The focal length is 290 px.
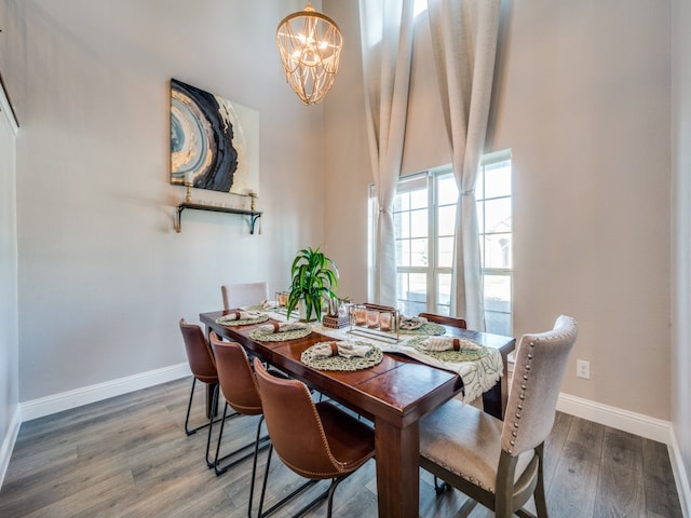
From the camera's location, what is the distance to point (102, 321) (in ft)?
8.23

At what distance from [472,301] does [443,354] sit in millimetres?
1459

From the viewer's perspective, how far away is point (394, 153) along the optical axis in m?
3.19

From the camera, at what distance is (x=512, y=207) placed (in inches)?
96.8

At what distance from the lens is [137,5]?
268 cm

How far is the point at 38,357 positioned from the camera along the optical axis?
2.24 meters

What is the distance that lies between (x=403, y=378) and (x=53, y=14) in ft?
12.2

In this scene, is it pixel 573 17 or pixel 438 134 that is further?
pixel 438 134

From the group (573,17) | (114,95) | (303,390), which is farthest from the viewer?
(114,95)

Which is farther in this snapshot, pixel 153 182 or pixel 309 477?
pixel 153 182

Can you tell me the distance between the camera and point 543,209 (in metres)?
2.29

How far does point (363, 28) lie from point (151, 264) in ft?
11.5

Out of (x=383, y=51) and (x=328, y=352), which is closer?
(x=328, y=352)

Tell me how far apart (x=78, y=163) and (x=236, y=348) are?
2363mm

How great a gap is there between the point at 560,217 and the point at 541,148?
58 cm

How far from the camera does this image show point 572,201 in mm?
2162

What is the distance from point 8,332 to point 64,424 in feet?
2.58

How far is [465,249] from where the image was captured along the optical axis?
2.63m

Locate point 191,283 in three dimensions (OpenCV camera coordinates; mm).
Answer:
(-1602, 253, 3004)

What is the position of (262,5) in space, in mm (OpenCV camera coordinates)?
(-1007, -3085, 3516)

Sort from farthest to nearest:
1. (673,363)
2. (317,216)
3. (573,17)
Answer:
(317,216) > (573,17) > (673,363)

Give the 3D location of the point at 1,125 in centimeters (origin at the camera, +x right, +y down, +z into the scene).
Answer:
(-213, -83, 179)

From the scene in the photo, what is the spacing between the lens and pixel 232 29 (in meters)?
3.28
